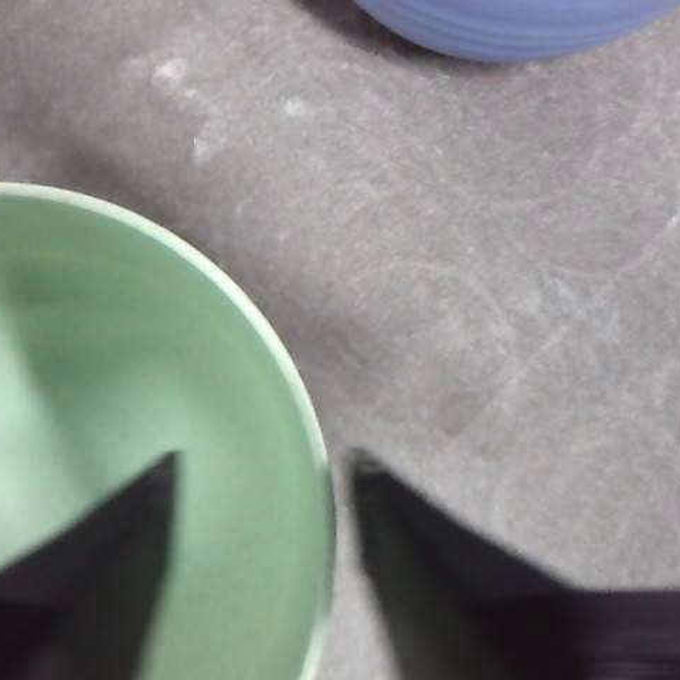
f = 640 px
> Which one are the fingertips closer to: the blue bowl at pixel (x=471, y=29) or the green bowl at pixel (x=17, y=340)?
green bowl
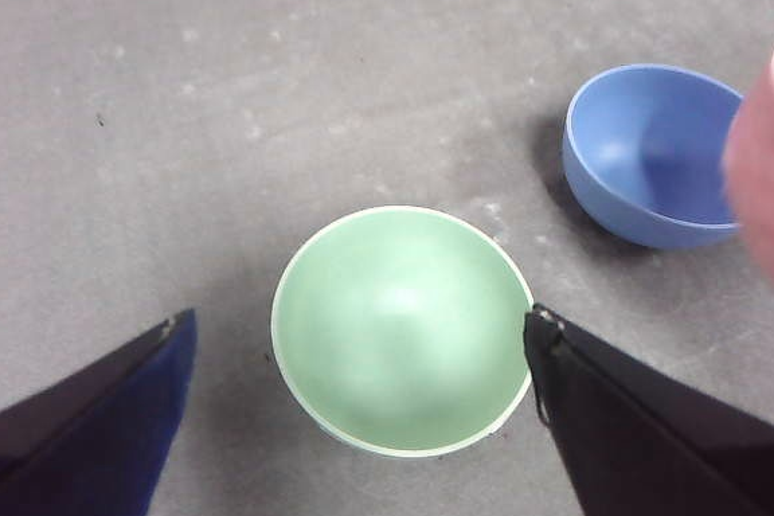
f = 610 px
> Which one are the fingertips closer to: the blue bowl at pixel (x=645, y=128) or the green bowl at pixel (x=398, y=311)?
green bowl
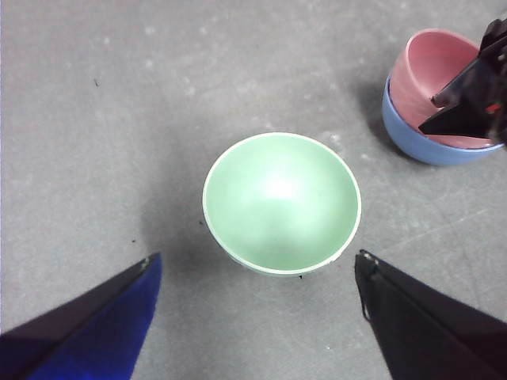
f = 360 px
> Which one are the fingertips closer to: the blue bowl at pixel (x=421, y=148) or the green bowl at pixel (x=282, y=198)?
green bowl
